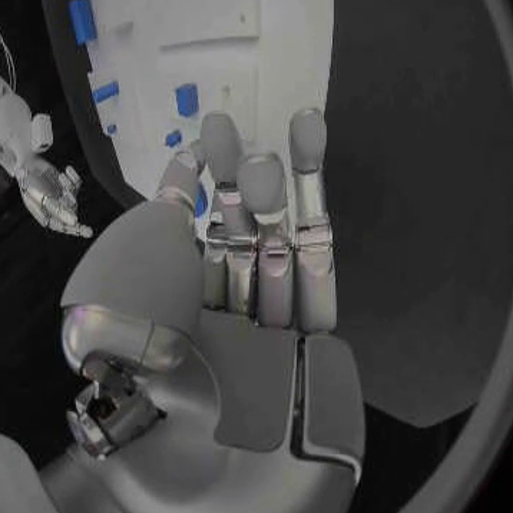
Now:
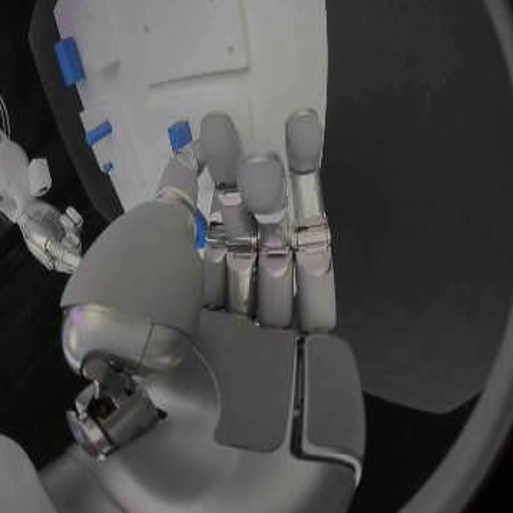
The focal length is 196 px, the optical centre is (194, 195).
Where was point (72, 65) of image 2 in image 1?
[85, 23]
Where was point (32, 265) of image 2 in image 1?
[28, 223]
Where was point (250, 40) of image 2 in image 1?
[262, 14]
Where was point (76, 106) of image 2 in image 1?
[85, 65]
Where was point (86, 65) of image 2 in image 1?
[99, 24]
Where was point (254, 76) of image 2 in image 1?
[263, 48]
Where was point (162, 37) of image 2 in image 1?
[178, 2]
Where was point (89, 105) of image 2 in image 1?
[98, 64]
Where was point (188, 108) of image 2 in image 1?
[197, 72]
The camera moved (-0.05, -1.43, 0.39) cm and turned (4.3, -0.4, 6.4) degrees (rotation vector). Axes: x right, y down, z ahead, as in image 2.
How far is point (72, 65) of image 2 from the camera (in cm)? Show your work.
Match in image 1: (85, 23)
Lens distortion: too large to triangulate
Depth by eye ≈ 24.1 cm
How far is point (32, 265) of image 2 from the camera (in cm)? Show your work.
Match in image 1: (28, 223)
Lens distortion: too large to triangulate
Depth by eye ≈ 108.4 cm
